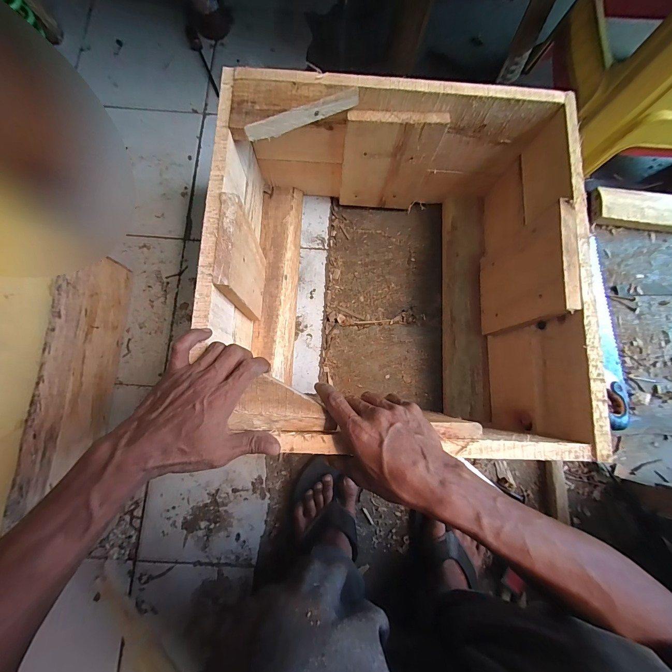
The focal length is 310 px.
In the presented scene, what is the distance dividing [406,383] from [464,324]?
0.514 ft

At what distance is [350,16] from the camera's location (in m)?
0.745

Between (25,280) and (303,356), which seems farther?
(303,356)

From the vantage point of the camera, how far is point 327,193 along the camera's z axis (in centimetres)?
63.3

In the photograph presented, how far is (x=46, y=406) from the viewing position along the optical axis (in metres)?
0.440

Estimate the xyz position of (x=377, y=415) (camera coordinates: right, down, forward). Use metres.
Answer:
(0.042, 0.081, 0.311)

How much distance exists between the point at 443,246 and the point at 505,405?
32.8 cm

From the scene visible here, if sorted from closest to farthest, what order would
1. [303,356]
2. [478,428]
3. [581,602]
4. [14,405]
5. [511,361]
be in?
[581,602] < [478,428] < [14,405] < [511,361] < [303,356]

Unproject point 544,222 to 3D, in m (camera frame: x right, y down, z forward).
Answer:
(0.285, -0.155, 0.418)

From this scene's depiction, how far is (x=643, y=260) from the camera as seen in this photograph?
63.5 centimetres

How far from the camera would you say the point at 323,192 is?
0.632 meters

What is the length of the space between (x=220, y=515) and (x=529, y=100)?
79.8cm

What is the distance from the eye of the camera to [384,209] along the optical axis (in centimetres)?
65.8

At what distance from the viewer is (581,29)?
1.800ft

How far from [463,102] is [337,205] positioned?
0.289 m

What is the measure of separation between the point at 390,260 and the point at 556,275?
310 millimetres

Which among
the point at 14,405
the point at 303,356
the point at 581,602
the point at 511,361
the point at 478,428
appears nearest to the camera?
the point at 581,602

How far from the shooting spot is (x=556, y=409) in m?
0.406

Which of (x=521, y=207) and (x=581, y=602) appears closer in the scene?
(x=581, y=602)

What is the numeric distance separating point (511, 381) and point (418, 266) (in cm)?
28.2

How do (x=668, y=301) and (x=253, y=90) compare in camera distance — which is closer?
(x=253, y=90)

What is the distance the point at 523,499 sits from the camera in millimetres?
555

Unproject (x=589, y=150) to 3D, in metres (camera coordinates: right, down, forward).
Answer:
(0.475, -0.347, 0.573)
